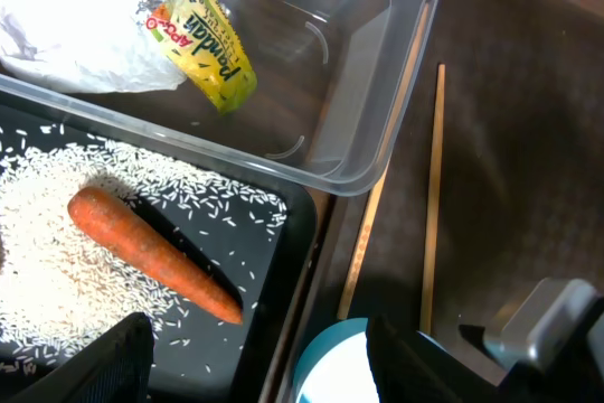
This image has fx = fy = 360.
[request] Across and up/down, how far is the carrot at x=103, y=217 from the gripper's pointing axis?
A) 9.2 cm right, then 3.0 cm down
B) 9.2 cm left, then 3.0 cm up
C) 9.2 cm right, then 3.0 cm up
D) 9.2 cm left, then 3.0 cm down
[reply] D
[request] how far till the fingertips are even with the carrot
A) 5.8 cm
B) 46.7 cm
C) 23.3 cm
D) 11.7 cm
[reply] D
